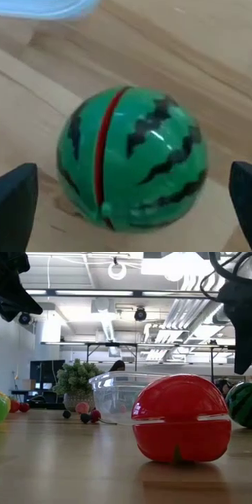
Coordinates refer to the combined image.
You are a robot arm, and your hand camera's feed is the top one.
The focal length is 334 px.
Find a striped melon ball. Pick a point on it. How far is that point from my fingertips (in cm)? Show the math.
Where the fingertips would meet: pixel (136, 177), depth ≈ 10.9 cm
Striped melon ball: pixel (130, 156), depth ≈ 11.8 cm
Ahead = object depth - fingertip depth = 11.8 - 10.9 = 0.9 cm
Right of the fingertips ≈ -0.1 cm
Down from the fingertips ≈ -0.6 cm
Distance = √(ahead² + right² + down²) = √(0.9² + (-0.1)² + (-0.6)²) = 1.1 cm
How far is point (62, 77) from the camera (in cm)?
18.3
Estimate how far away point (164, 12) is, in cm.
17.5
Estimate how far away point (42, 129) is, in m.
0.184
